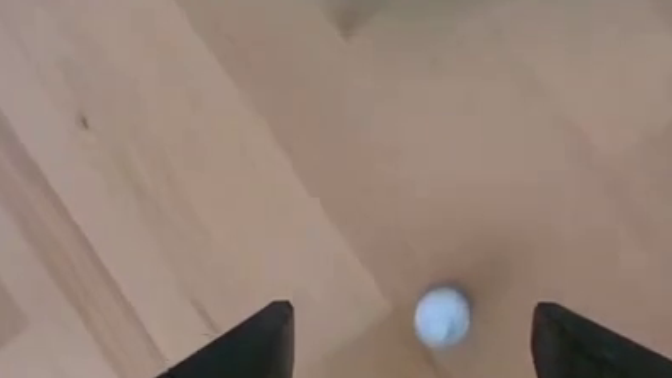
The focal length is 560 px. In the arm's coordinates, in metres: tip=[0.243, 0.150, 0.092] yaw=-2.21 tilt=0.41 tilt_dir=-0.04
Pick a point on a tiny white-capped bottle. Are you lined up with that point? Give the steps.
Tiny white-capped bottle: pixel (441, 315)
Going straight down, the gripper lands at: (466, 275)
Offset right in the picture: about -0.005 m
Offset up in the picture: about -0.010 m
Picture right, in the arm's axes = (cos(yaw), sin(yaw)) = (cos(-2.21), sin(-2.21)) = (-0.597, -0.803)
Picture up, in the arm's axes = (-sin(yaw), cos(yaw)) = (0.803, -0.597)
Move = offset right * picture right + offset up * picture up = -0.005 * (-0.597, -0.803) + (-0.010) * (0.803, -0.597) = (-0.005, 0.010) m
Target = tip + move = (0.243, 0.150) + (-0.005, 0.010) = (0.238, 0.160) m
Distance to move = sqrt((-0.005)^2 + 0.010^2) = 0.011 m
Lined up (within 0.02 m)? 0.011 < 0.02, so yes
